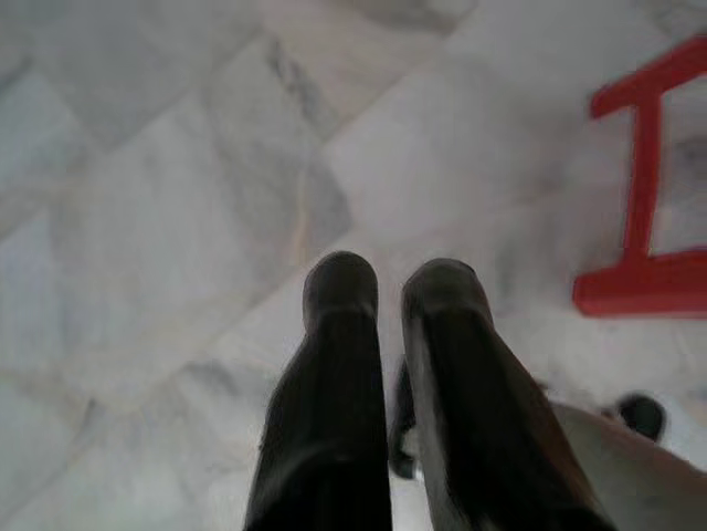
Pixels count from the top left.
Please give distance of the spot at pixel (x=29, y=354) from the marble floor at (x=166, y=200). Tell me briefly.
About 317 mm.
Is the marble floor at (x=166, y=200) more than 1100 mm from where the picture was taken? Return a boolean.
False
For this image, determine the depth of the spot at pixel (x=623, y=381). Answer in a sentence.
It's roughly 643 mm from the lens.
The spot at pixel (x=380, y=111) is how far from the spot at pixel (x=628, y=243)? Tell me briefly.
Roughly 387 mm in a straight line.
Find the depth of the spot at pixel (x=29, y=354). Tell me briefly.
Roughly 687 mm from the viewpoint.
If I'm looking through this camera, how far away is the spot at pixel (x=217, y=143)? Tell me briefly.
692 mm, roughly.
